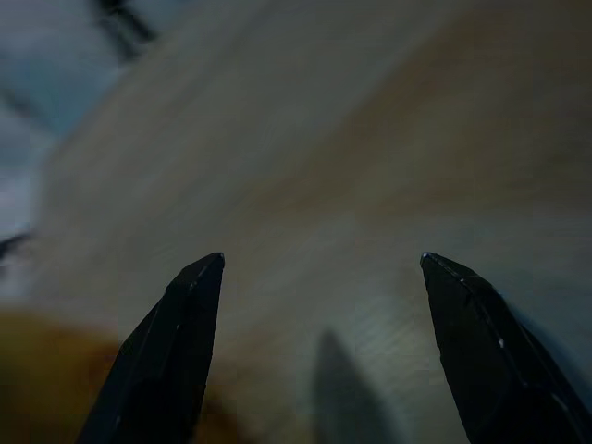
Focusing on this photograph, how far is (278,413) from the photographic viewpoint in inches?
4.68

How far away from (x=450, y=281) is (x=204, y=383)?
0.063 m

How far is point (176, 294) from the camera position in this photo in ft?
0.262

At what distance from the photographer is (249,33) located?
0.296m

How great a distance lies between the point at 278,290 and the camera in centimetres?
14.2

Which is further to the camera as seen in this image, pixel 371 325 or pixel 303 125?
pixel 303 125

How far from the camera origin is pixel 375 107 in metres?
0.163

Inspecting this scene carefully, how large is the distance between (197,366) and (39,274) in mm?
283

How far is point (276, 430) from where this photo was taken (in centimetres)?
11.6

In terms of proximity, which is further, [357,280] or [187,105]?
[187,105]

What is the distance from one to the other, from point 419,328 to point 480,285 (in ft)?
0.102

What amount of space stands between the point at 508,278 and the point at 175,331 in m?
0.087

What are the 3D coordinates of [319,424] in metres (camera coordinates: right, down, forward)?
(0.007, 0.061, 0.110)

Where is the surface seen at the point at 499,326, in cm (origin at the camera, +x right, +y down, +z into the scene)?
(4.0, 2.1, 7.2)

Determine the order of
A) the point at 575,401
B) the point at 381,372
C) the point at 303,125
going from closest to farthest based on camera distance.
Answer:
the point at 575,401 → the point at 381,372 → the point at 303,125

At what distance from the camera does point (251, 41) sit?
0.285m

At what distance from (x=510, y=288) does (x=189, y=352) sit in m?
0.084

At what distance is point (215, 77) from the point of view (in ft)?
0.953

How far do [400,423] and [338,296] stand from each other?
43mm

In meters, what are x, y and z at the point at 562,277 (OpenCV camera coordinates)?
(0.068, 0.015, 0.093)

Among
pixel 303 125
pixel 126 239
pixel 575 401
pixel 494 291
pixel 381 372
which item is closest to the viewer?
pixel 575 401

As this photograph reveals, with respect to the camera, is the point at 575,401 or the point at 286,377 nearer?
the point at 575,401

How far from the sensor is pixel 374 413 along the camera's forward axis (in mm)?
103
